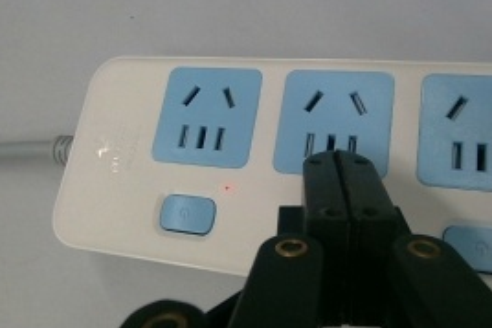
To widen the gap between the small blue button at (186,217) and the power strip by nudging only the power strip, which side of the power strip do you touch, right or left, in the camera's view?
left
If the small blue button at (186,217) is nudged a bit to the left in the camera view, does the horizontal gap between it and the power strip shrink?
no
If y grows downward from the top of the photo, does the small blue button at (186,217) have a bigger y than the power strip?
yes
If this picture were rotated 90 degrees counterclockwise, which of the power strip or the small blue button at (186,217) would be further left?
the power strip
